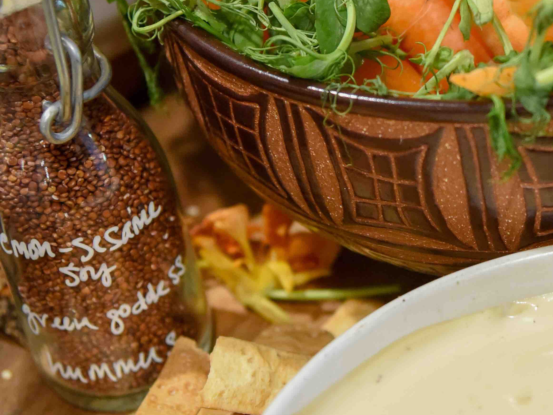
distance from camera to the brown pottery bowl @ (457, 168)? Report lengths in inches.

~20.8 inches

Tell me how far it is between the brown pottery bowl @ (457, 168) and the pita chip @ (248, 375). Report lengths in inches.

~4.4 inches

